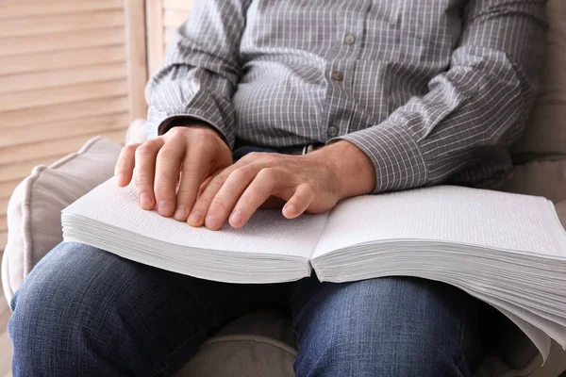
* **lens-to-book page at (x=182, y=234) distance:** 0.95 metres
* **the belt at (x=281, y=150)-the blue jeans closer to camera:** the blue jeans
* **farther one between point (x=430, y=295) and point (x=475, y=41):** point (x=475, y=41)
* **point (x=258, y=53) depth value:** 1.33 metres
